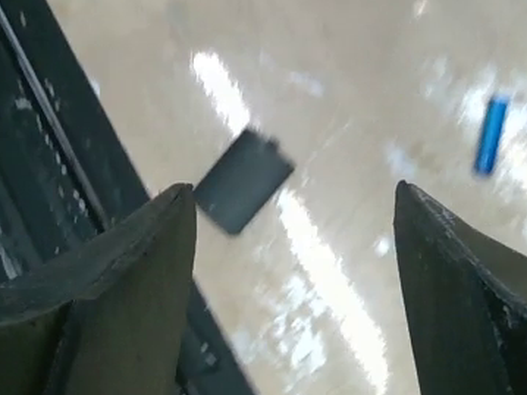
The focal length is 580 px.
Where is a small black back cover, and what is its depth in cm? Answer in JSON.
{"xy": [244, 181], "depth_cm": 33.5}
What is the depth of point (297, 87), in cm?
33.9
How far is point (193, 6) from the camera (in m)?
0.355
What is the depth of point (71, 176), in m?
0.364
